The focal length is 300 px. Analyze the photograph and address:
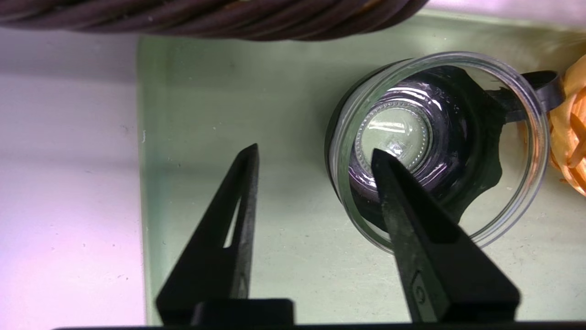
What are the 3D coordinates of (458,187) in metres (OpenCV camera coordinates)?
(0.074, 0.009, 0.131)

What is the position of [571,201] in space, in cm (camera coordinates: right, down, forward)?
(16.1, 2.0, 16.8)

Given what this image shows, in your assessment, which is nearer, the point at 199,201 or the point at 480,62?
the point at 480,62

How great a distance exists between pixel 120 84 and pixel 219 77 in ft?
0.155

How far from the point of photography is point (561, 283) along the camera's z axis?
181 mm

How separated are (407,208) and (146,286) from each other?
147 millimetres

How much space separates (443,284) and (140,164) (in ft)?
0.456

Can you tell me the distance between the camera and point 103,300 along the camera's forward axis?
16.5cm

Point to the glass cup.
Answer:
[426,110]

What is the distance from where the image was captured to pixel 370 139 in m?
0.151

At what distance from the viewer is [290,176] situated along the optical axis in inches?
6.02

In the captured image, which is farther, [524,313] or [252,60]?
[524,313]

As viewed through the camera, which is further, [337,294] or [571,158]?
[337,294]

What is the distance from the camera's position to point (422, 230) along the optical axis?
88 mm

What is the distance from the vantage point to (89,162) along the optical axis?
0.147 meters

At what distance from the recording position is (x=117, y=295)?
0.542ft

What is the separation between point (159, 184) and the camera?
0.149 metres
